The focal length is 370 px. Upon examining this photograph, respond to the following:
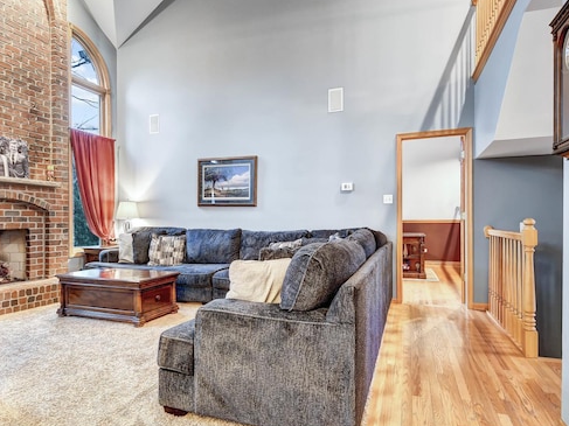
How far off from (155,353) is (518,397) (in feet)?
7.65

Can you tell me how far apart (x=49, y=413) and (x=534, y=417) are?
2.47 m

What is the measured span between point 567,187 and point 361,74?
320 centimetres

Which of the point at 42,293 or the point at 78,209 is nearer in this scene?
the point at 42,293

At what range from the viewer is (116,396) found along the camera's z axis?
2.11 metres

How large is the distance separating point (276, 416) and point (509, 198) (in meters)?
3.54

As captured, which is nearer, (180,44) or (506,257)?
(506,257)

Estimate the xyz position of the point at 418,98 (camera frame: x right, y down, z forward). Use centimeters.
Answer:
(154, -132, 429)

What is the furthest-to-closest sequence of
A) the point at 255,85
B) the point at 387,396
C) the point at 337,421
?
the point at 255,85, the point at 387,396, the point at 337,421

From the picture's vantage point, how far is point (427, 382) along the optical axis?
235cm

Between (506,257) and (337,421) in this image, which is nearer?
(337,421)

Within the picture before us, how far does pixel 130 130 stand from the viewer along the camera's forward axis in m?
5.71

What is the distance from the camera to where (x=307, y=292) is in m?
1.67

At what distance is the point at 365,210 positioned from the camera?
451cm

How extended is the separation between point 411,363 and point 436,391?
412 millimetres

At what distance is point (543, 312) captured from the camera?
3.93m

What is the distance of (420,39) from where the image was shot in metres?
4.27

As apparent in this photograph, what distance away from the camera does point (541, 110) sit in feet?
9.35

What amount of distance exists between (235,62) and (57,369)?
13.7 ft

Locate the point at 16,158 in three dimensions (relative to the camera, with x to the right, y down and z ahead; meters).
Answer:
(-2.97, -0.61, 4.12)

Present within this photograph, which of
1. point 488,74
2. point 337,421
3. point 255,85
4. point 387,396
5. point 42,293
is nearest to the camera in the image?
point 337,421

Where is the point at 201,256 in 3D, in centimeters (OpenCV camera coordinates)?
(-106, 55, 479)

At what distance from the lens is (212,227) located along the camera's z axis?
526cm
